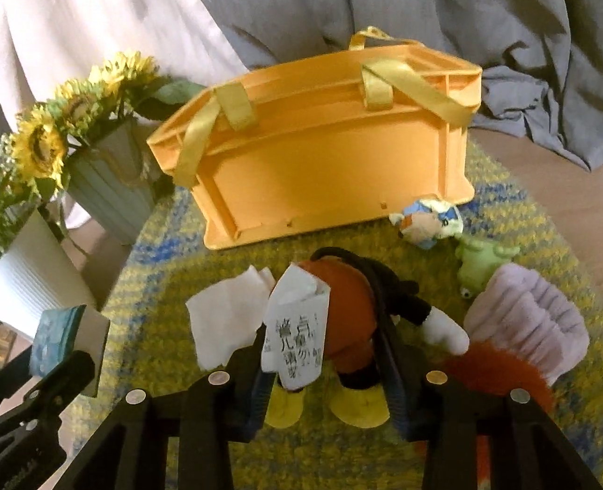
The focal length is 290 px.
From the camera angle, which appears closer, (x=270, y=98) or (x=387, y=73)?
(x=387, y=73)

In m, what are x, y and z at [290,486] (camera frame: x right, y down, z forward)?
(-0.011, 0.149, 0.133)

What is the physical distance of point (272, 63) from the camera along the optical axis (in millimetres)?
413

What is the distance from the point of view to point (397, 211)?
0.263 m

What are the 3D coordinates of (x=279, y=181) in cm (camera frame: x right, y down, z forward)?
(-2.1, -5.6, 25.5)

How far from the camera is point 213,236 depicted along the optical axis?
0.981 ft

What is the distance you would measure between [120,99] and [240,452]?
42.2 cm

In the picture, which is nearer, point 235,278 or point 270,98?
point 270,98

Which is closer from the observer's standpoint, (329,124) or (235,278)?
(329,124)

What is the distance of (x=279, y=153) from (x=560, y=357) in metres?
0.247

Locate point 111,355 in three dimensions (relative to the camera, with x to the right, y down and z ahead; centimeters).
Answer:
(-20.2, 11.4, 24.0)

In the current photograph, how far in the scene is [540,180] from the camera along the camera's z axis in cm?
26.6

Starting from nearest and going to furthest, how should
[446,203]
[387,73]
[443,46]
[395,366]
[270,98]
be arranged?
[395,366], [387,73], [270,98], [446,203], [443,46]

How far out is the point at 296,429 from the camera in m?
0.161

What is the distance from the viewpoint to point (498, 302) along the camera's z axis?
0.454 feet

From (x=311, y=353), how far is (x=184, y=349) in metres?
0.188

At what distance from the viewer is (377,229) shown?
27.0 cm

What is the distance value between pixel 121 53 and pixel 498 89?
0.552m

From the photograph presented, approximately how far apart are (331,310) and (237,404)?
4.1cm

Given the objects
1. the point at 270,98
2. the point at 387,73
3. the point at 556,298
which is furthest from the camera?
the point at 270,98

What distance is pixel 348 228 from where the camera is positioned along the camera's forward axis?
0.281 metres

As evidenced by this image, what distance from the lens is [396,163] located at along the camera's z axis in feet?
0.784
